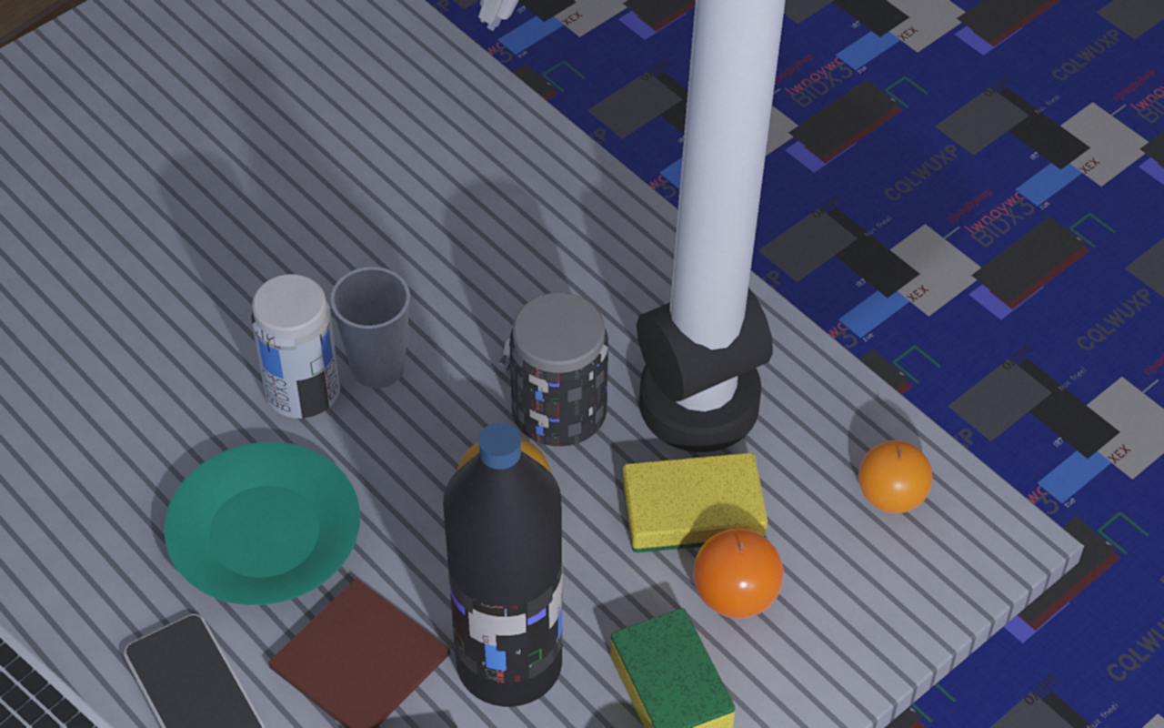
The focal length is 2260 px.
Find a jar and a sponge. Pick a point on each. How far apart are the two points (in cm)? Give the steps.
Jar: at (558, 369), depth: about 190.0 cm
Sponge: at (671, 674), depth: about 181.0 cm
Gap across the image: about 26.0 cm
Depth gap = 190.0 - 181.0 = 9.0 cm
Total distance = sqrt(gap across the image^2 + depth gap^2) = sqrt(26.0^2 + 9.0^2) = 27.5 cm
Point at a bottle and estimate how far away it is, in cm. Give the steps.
Position in the image: (505, 571)
Edge pixels: (447, 565), (561, 564)
Apparent span = sqrt((561 - 447)^2 + (565 - 564)^2) = 114 px
Actual span: about 8.6 cm
Depth = focal length * actual span / apparent span = 2260 * 8.6 / 114 = 170.5 cm
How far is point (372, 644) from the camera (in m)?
1.856
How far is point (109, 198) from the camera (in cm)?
216.4
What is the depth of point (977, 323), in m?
3.127
